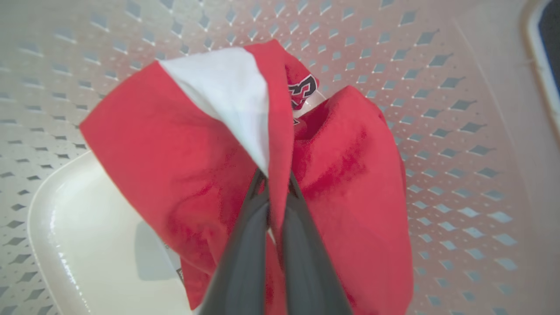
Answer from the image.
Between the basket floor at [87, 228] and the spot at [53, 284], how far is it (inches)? My estimate is 1.6 inches.
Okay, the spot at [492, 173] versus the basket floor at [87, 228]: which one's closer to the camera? The spot at [492, 173] is closer.
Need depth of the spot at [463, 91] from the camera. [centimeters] It's roughly 9.9 centimeters from the lens.
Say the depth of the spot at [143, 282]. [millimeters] 160 millimeters.
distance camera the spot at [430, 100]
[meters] About 0.114 meters from the camera.
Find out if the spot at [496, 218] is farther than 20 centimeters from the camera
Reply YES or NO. NO.
